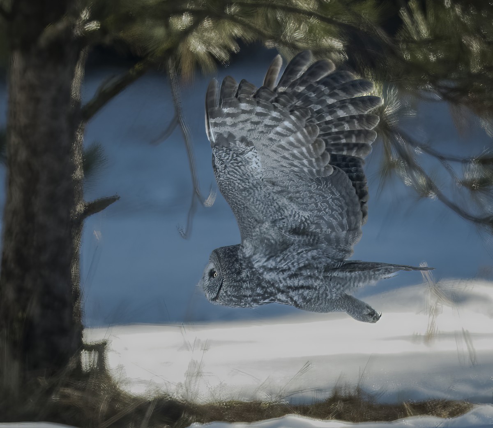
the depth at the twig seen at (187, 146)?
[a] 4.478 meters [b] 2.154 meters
b

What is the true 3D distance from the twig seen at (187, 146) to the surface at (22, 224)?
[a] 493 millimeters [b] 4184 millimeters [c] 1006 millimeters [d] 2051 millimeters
a

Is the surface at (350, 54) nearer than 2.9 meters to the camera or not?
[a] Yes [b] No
a

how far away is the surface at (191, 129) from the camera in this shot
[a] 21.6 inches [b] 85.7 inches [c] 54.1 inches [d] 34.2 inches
b

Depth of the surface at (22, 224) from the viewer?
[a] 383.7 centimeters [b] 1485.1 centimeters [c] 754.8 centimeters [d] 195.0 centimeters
d

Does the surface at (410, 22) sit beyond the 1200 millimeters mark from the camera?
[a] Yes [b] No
a

